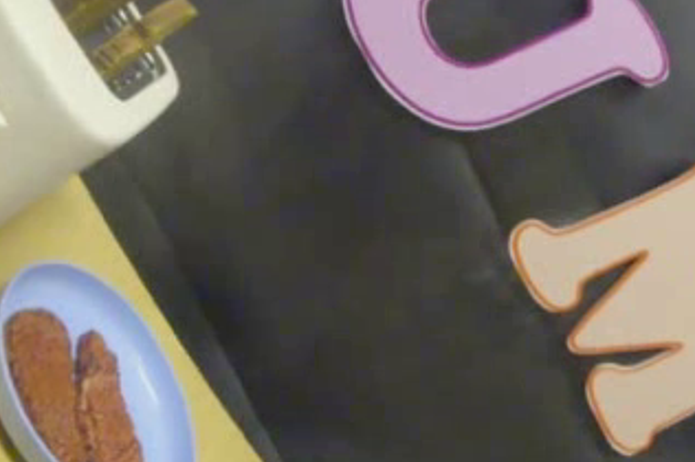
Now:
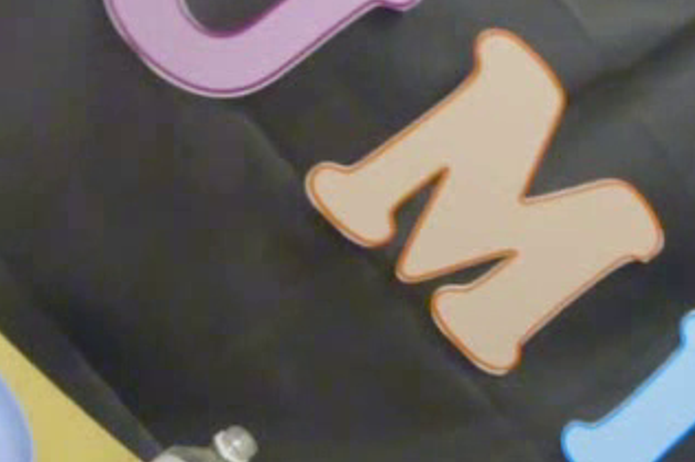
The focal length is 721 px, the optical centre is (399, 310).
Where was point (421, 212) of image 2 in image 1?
[609, 289]
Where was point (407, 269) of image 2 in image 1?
[579, 340]
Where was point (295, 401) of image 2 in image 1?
[428, 444]
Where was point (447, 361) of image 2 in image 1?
[584, 434]
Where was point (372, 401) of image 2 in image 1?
[501, 458]
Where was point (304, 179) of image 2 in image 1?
[508, 232]
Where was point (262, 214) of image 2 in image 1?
[449, 254]
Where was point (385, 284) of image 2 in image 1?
[552, 350]
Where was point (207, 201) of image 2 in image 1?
[404, 230]
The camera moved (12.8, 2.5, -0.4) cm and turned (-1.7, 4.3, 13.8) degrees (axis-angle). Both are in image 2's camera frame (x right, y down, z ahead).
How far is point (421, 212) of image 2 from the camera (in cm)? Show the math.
In image 1: (609, 289)
Lens distortion: too large to triangulate
Depth by eye ≈ 77.0 cm
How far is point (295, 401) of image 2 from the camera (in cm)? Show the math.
In image 1: (428, 444)
Lens distortion: too large to triangulate
Depth by eye ≈ 81.5 cm
